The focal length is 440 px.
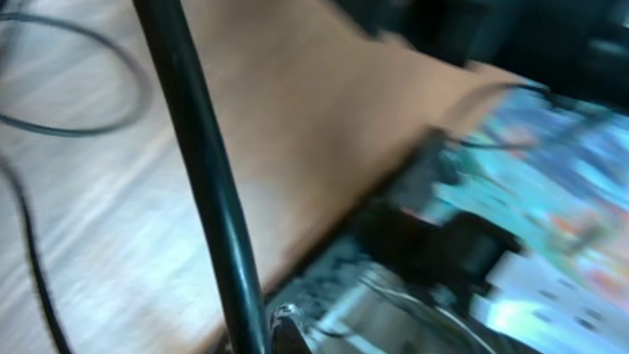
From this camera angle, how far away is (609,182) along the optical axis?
37.85 inches

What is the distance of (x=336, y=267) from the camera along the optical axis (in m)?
0.481

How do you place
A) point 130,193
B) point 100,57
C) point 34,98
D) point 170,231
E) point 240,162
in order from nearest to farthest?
point 34,98 → point 100,57 → point 130,193 → point 170,231 → point 240,162

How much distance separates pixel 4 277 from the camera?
292 millimetres

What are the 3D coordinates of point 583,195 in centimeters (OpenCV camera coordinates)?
(58.3, 4.2, 102.1)

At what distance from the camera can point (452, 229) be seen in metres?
0.402

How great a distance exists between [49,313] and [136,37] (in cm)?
22.2

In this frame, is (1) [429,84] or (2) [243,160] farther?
(1) [429,84]

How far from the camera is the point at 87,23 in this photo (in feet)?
0.943

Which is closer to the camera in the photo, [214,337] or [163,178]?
[163,178]

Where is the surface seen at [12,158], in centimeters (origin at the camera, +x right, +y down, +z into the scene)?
(-20.5, -1.3, 27.8)

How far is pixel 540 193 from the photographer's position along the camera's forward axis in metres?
1.092

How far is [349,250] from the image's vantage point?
477mm

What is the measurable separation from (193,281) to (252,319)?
13.69 inches

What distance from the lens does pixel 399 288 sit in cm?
41.3

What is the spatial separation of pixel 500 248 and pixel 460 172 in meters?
0.207

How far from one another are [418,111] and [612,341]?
29.5 cm

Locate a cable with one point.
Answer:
(195, 167)
